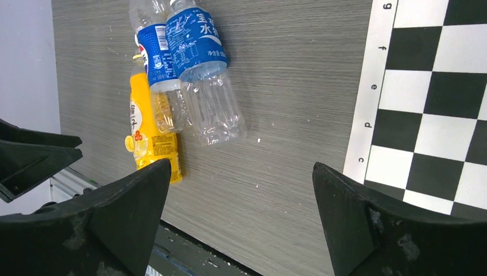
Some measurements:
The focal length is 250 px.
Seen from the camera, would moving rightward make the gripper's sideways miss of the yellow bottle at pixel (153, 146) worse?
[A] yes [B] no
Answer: [A]
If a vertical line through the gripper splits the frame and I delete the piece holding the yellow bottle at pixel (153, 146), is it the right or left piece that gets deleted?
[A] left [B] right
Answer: [A]
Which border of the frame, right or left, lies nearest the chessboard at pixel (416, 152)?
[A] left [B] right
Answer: [B]
